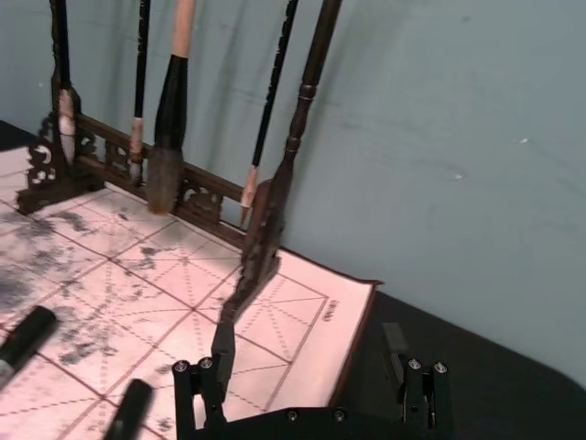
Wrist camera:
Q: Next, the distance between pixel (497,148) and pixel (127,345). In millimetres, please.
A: approx. 364 millimetres
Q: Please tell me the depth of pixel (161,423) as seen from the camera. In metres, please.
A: approx. 0.234 metres
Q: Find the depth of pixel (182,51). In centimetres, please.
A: approx. 26.4 centimetres
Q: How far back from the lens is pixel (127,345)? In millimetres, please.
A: approx. 275 millimetres
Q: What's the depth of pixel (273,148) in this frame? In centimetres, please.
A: approx. 40.9 centimetres
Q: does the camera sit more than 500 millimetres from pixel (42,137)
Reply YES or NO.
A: NO
